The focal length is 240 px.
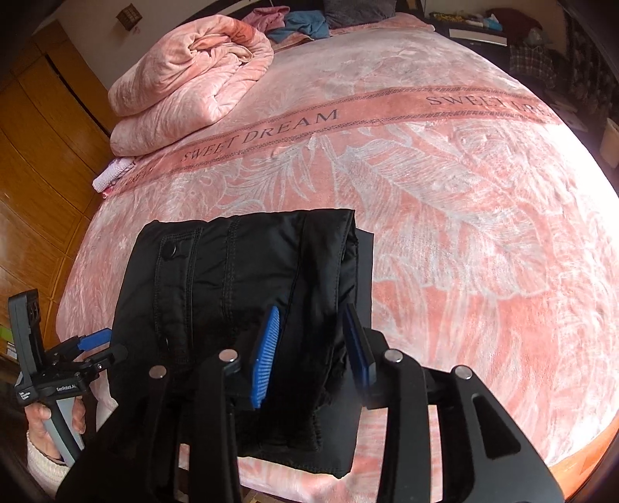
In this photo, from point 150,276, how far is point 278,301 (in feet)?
0.482

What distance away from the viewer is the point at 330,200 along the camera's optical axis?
285mm

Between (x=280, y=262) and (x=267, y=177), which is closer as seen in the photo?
(x=280, y=262)

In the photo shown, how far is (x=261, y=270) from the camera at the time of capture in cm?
16.0

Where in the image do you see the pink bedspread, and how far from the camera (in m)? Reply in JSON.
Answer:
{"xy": [444, 194], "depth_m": 0.235}

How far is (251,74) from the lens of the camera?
0.646 meters

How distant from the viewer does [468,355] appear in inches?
6.07

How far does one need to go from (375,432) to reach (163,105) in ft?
2.943

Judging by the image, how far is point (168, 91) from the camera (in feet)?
1.649

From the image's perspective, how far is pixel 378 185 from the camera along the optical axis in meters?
0.271

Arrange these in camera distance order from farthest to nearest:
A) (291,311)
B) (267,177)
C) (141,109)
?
(141,109) > (267,177) > (291,311)

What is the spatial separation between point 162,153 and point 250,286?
74.8 cm

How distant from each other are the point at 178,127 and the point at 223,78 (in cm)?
21.7

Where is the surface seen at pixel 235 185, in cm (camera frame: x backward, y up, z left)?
(-36.9, 11.3, 12.5)

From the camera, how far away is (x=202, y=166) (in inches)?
17.77

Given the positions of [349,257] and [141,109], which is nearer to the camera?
[349,257]

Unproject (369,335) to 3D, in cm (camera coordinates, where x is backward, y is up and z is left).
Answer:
(-9.2, -3.4, -2.4)

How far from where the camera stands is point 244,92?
2.050 feet
